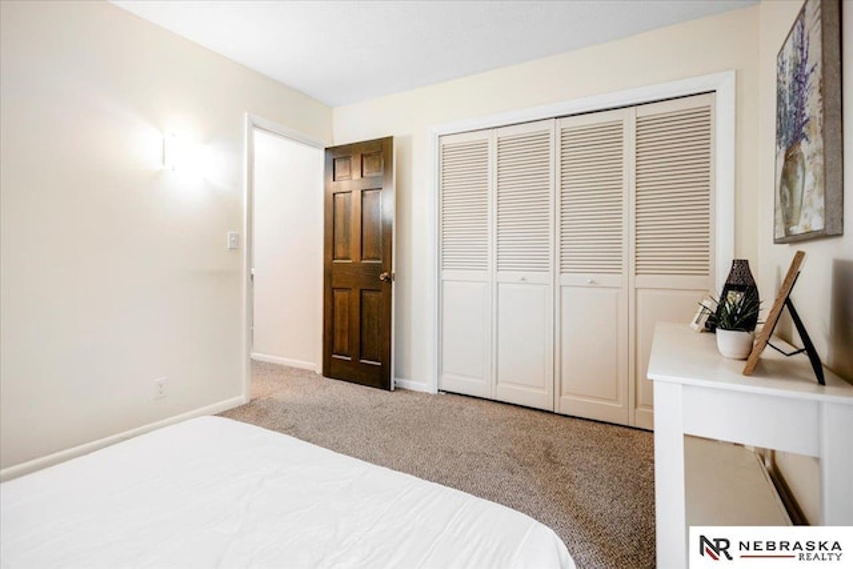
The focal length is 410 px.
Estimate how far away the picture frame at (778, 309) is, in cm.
113.7
